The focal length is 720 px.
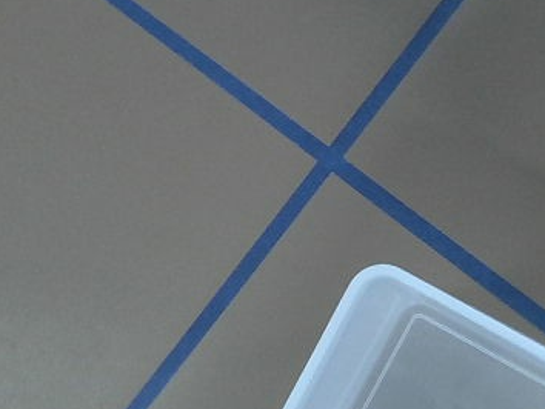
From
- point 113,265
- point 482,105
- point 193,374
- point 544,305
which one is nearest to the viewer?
point 544,305

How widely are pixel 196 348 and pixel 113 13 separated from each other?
20.9cm

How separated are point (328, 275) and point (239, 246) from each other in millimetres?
54

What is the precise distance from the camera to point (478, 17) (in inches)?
14.95

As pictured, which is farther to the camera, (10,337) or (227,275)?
(10,337)

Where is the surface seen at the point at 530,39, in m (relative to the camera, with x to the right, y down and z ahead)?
(0.135, -0.087, 0.369)

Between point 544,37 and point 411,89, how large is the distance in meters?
0.073

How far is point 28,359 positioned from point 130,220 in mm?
101

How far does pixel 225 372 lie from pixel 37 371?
0.379ft

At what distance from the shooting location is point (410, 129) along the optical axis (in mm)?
381

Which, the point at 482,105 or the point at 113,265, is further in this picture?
the point at 113,265

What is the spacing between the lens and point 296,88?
0.405m

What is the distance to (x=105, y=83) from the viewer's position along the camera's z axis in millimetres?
443

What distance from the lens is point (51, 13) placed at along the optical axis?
0.463 meters

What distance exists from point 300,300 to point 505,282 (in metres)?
0.108

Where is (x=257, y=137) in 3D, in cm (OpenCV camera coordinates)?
(-0.8, -3.8, 40.8)

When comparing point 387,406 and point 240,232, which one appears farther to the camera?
point 240,232

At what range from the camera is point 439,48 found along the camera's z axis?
38.4 centimetres

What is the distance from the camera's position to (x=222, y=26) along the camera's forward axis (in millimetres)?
426

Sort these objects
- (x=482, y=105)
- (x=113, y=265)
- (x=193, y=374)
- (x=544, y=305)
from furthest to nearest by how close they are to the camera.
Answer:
1. (x=113, y=265)
2. (x=193, y=374)
3. (x=482, y=105)
4. (x=544, y=305)

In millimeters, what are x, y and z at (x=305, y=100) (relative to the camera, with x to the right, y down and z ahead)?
(19, -58, 402)

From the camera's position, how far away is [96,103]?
0.443 m

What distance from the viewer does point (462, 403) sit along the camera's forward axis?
0.347 metres
